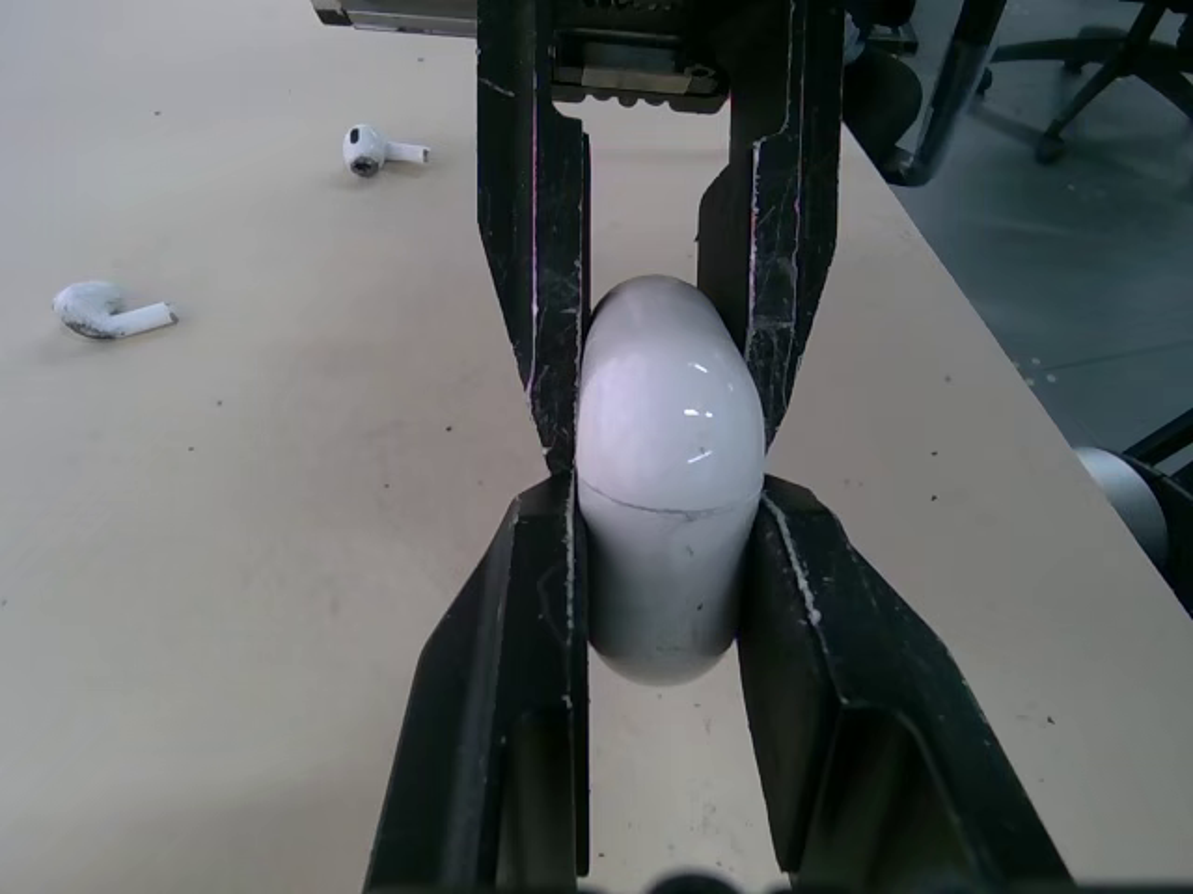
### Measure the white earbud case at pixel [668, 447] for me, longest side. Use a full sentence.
In the real world, the longest dimension of the white earbud case at pixel [668, 447] is about 5.0 centimetres.

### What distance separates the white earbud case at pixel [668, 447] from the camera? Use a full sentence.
In this image, the depth of the white earbud case at pixel [668, 447] is roughly 7.1 centimetres.

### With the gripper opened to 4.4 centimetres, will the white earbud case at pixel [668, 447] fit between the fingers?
Yes

